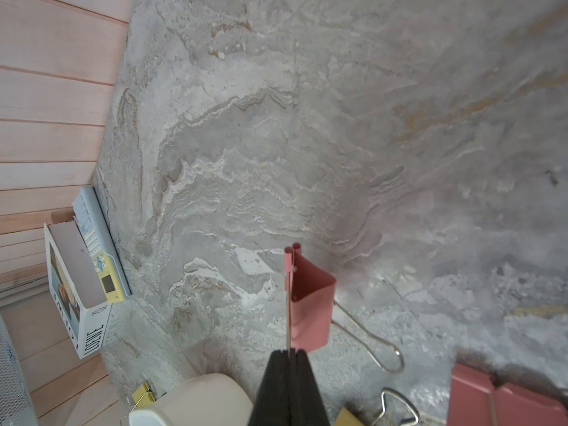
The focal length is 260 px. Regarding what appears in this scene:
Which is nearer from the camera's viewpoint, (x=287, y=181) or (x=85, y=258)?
(x=287, y=181)

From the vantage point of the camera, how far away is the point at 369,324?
0.461 ft

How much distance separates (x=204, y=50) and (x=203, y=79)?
17 millimetres

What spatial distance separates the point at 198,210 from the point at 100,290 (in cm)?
34.7

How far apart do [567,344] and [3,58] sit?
0.42 metres

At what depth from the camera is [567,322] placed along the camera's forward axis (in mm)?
89

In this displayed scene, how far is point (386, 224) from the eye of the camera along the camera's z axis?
4.81 inches

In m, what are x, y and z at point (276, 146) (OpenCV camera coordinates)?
(-0.004, -0.036, 0.154)

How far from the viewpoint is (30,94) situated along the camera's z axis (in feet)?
0.92

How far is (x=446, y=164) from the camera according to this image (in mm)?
102

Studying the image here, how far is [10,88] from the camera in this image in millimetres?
265

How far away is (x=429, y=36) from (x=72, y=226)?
0.59 meters

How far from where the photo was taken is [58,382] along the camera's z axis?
25.03 inches

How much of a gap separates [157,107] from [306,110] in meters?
0.15

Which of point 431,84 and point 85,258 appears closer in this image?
point 431,84

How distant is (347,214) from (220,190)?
103mm

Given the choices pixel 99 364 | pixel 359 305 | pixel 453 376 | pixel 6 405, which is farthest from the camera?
pixel 99 364

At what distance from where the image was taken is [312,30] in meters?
0.12

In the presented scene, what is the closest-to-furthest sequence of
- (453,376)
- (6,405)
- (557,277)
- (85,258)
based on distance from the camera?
(557,277) < (453,376) < (85,258) < (6,405)

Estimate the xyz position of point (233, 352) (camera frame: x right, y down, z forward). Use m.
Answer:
(-0.045, 0.117, 0.237)

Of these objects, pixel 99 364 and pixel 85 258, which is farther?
pixel 99 364

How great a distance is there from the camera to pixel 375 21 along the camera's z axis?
10.7 cm

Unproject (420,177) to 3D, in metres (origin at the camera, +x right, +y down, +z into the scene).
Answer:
(0.057, -0.014, 0.109)
